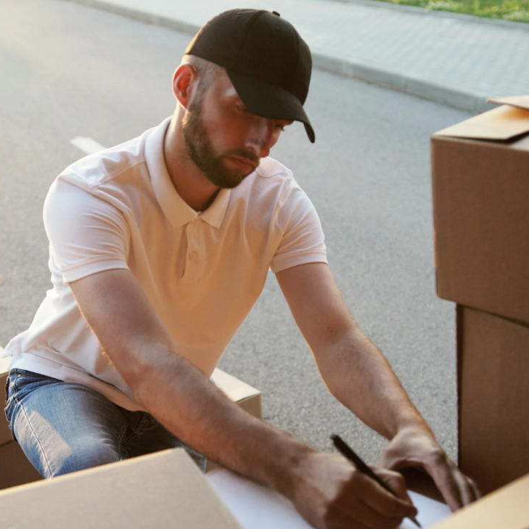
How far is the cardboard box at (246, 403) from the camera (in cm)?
242.2
